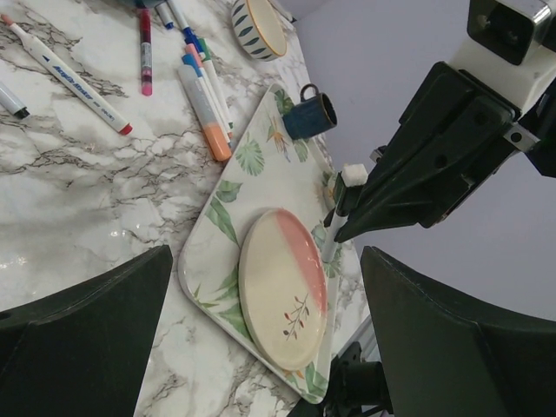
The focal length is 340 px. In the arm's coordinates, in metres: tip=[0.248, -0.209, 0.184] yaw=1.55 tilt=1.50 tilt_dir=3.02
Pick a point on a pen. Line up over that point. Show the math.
Pen: pixel (37, 49)
Going straight down, the gripper lands at: (61, 313)
Gap right in the picture ~ -0.087 m
Gap up in the picture ~ 0.172 m
Picture right, in the arm's axes = (cos(yaw), sin(yaw)) = (cos(1.55), sin(1.55)) = (0.021, 1.000)
Picture up, in the arm's axes = (-sin(yaw), cos(yaw)) = (-1.000, 0.021)
Move = gap right * picture right + gap up * picture up = -0.087 * (0.021, 1.000) + 0.172 * (-1.000, 0.021) = (-0.174, -0.083) m
Target = tip + move = (0.248, -0.209) + (-0.174, -0.083) = (0.074, -0.292) m
Length of the move = sqrt((-0.174)**2 + (-0.083)**2) = 0.193 m
Already lined up (within 0.02 m)? 0.193 >= 0.02, so no
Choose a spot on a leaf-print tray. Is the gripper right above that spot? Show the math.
Leaf-print tray: pixel (271, 173)
Going straight down, the gripper lands at: (61, 313)
Gap right in the picture ~ 0.221 m
Gap up in the picture ~ 0.264 m
Picture right, in the arm's axes = (cos(yaw), sin(yaw)) = (cos(1.55), sin(1.55)) = (0.021, 1.000)
Picture up, in the arm's axes = (-sin(yaw), cos(yaw)) = (-1.000, 0.021)
Move = gap right * picture right + gap up * picture up = 0.221 * (0.021, 1.000) + 0.264 * (-1.000, 0.021) = (-0.259, 0.227) m
Target = tip + move = (0.248, -0.209) + (-0.259, 0.227) = (-0.011, 0.018) m
Length of the move = sqrt((-0.259)**2 + 0.227**2) = 0.344 m
Lined up (within 0.02 m)? 0.344 >= 0.02, so no
